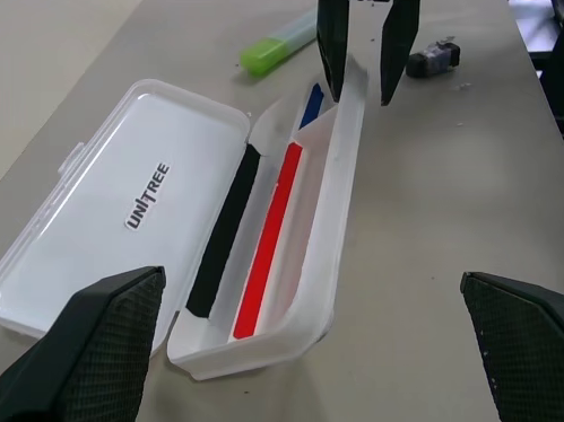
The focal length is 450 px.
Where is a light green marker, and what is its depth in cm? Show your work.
Pixel: (282, 42)
Edges: (275, 33), (289, 56)
Size in pixels = √((289 - 275)² + (56 - 33)²) = 27 px
Physical size ≈ 2.4 cm
Distance from the camera = focal length × physical size / size in pixels = 450 × 2.4 / 27 = 40.0 cm
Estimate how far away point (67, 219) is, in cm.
22.0
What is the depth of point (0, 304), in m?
0.199
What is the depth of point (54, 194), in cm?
22.6
